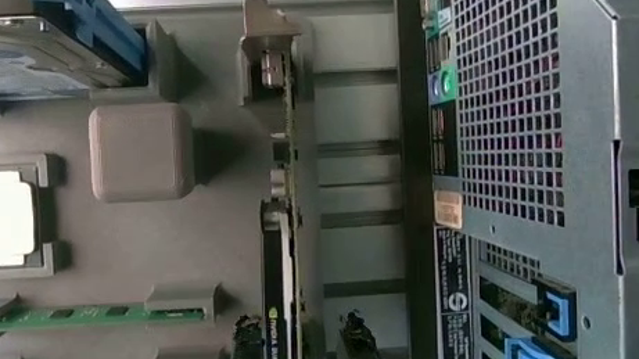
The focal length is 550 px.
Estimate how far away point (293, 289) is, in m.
0.229
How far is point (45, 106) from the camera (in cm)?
29.6
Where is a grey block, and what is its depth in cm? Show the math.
Position in the image: (140, 143)
Endpoints: (90, 155), (191, 149)
Apparent size = √((191 - 90)² + (155 - 149)²) = 101 px
Physical size ≈ 3.0 cm
Depth = focal length · physical size / apparent size = 550 · 3.0 / 101 = 16.3 cm
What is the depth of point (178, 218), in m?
0.302
